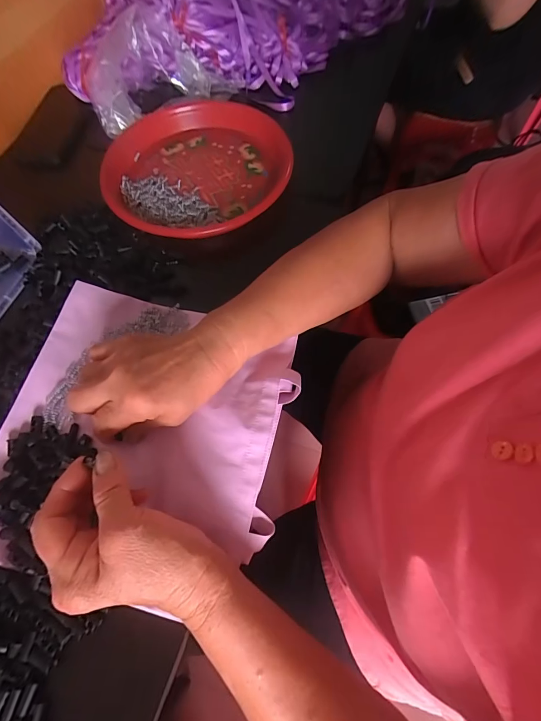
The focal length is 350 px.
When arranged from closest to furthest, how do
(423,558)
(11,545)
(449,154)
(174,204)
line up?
(423,558) → (11,545) → (174,204) → (449,154)

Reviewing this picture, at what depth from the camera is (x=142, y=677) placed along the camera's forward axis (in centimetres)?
26.9

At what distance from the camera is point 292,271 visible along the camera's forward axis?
0.32m

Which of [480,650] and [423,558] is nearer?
[480,650]

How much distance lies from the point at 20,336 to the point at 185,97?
0.40 m

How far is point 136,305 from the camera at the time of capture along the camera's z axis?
37.6 cm

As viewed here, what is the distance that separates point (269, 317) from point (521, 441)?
0.641ft

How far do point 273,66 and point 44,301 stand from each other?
1.608 feet

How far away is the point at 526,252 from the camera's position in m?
0.23

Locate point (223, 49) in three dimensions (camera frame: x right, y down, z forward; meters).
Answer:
(-0.067, -0.445, 0.502)

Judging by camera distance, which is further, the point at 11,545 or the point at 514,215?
the point at 11,545

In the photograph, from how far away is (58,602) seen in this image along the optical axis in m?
0.20

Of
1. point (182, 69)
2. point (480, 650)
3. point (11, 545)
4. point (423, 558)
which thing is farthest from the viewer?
point (182, 69)

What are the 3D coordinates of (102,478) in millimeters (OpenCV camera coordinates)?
(-117, 82, 243)

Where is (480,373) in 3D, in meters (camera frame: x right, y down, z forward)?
(0.140, 0.009, 0.233)

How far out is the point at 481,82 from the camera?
89.4 centimetres

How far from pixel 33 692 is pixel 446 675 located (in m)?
0.28

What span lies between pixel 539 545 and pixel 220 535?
21.1cm

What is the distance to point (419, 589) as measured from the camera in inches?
8.59

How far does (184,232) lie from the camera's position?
40.0 cm

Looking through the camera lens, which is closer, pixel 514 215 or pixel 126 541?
pixel 126 541

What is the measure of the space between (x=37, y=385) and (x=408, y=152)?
1.25m

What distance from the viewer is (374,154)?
3.475 ft
